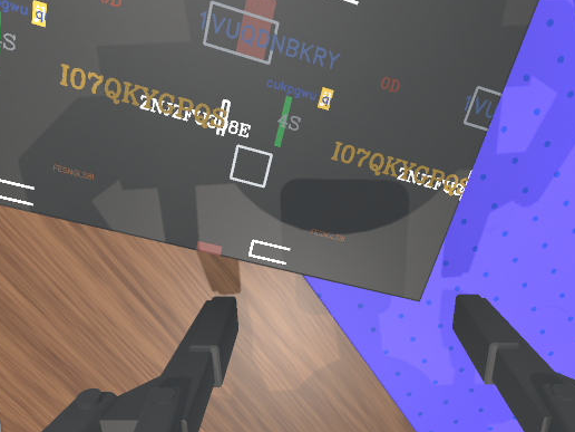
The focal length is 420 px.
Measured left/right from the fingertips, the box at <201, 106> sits 1.4 in left.
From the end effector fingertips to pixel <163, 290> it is 2.4 in.
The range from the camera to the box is 3.8 in.
